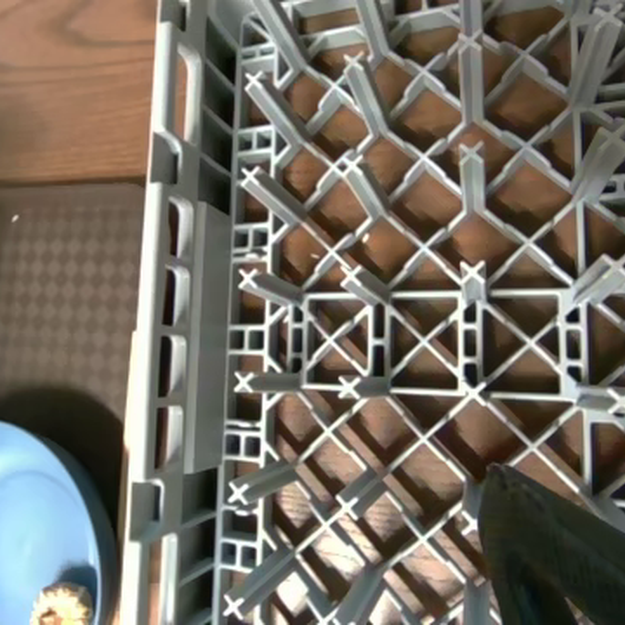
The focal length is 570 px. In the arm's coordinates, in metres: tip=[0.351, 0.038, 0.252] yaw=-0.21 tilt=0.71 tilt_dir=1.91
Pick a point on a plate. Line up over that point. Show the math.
Plate: at (42, 530)
Spot straight below the gripper: (412, 435)
Offset right in the picture: about -0.269 m
Offset up in the picture: about -0.080 m
Picture right, in the arm's axes = (cos(yaw), sin(yaw)) = (cos(-0.21), sin(-0.21)) = (0.978, -0.208)
Picture up, in the arm's axes = (-sin(yaw), cos(yaw)) = (0.208, 0.978)
Move = offset right * picture right + offset up * picture up = -0.269 * (0.978, -0.208) + (-0.080) * (0.208, 0.978) = (-0.280, -0.022) m
Goal = tip + move = (0.351, 0.038) + (-0.280, -0.022) = (0.071, 0.016) m
Length of the move = sqrt((-0.280)^2 + (-0.022)^2) = 0.281 m
Lined up before moving (within 0.02 m)? 0.281 >= 0.02, so no
